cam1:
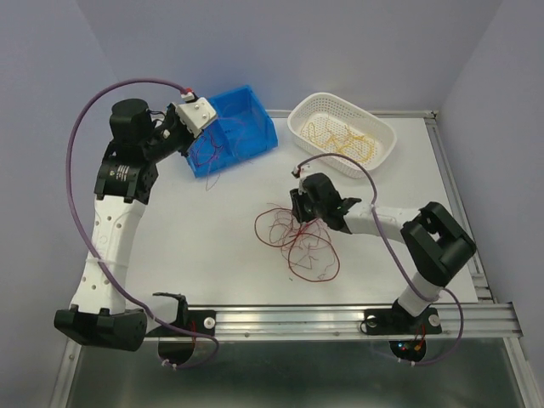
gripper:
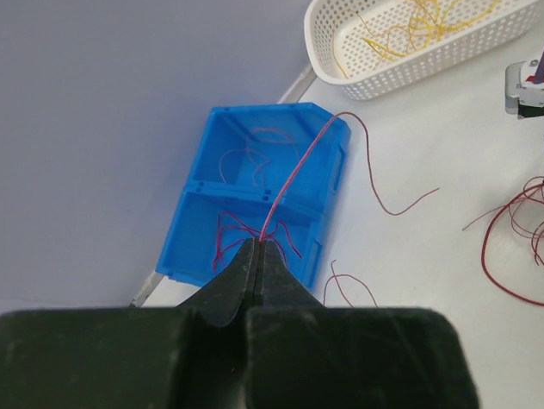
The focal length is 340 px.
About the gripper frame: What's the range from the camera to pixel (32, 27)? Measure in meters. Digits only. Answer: 0.399
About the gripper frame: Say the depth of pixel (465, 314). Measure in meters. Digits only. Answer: 0.412
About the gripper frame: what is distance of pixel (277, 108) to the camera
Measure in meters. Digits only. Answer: 0.531
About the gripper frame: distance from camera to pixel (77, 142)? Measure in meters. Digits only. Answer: 0.496
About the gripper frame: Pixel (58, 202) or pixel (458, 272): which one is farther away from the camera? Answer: pixel (58, 202)
